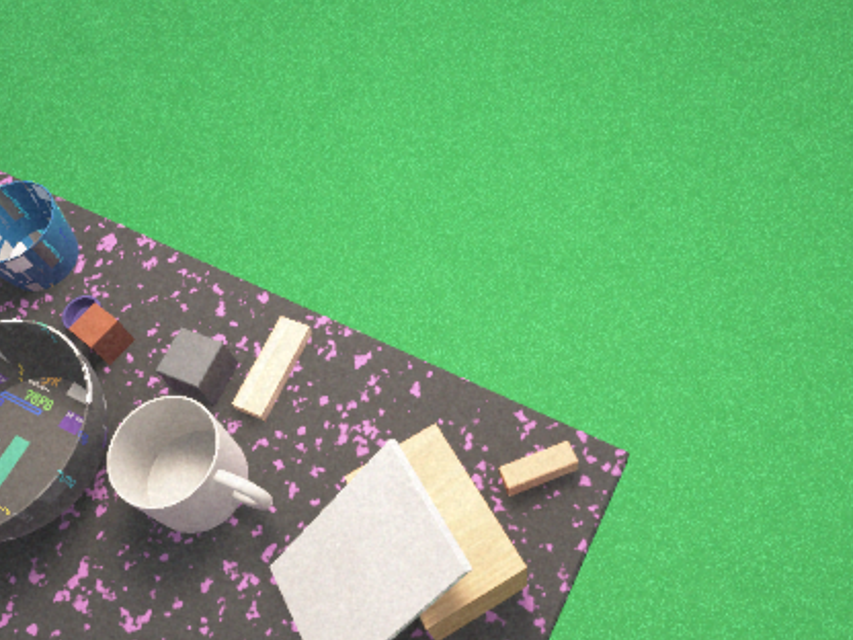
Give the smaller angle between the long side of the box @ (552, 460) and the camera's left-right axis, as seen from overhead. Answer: around 21 deg
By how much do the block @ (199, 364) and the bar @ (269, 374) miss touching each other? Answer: around 0.02 meters
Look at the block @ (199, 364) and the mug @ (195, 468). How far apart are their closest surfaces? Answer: around 0.02 meters
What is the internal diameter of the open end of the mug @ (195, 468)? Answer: around 0.08 meters
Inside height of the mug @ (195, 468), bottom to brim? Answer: around 0.06 meters
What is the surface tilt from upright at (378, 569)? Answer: around 51 deg
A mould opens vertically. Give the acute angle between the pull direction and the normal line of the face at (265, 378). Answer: around 1 deg
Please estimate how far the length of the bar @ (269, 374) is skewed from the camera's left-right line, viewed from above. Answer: around 67 deg
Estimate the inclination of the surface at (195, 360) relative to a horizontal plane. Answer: around 1 deg
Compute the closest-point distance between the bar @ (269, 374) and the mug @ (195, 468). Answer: around 0.02 meters
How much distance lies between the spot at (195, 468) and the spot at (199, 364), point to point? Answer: around 0.08 meters
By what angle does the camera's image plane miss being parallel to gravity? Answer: around 61 deg
